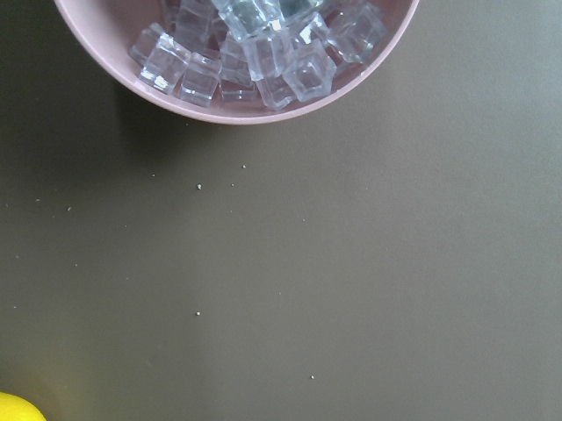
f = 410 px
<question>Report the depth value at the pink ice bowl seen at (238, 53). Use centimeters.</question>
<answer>24.4</answer>
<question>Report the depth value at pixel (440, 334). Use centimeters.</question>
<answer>33.8</answer>
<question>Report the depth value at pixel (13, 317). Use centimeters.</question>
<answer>31.5</answer>
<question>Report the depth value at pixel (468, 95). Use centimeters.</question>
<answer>32.0</answer>
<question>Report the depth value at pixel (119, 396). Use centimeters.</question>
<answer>32.7</answer>
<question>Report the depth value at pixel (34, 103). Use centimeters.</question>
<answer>30.1</answer>
